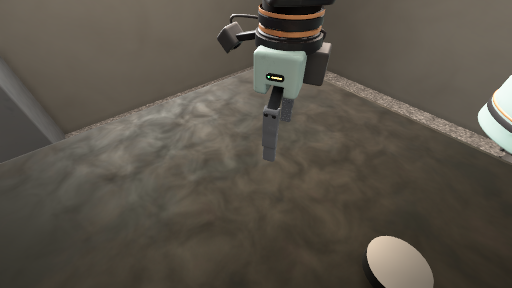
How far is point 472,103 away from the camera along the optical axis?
5.650 ft

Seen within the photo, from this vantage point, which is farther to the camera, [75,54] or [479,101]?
[479,101]

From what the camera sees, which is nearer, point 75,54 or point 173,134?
point 173,134

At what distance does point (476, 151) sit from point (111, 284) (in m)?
0.70

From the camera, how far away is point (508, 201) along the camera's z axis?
0.37 m

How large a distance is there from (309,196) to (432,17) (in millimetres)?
2113

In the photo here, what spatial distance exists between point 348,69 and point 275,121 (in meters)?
2.51

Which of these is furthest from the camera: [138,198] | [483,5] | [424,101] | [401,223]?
[424,101]

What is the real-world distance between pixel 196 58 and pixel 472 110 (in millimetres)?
2441

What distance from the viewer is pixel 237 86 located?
2.125 ft

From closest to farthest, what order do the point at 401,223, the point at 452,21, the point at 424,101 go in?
1. the point at 401,223
2. the point at 452,21
3. the point at 424,101

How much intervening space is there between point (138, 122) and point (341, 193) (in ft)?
1.57

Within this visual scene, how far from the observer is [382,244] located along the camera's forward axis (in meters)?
0.30

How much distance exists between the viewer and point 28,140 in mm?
1257

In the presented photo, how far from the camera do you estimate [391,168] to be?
0.42m

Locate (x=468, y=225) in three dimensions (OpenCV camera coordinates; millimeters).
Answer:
(335, 129, 341)

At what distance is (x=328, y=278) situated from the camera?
0.943 feet

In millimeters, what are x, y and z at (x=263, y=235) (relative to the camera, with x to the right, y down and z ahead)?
(11, 139, 328)

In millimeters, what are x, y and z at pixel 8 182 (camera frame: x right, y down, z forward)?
(-454, 71, 396)

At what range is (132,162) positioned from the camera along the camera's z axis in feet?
1.42

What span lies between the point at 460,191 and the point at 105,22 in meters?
2.08

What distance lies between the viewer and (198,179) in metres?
0.40

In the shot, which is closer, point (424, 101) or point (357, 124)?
point (357, 124)
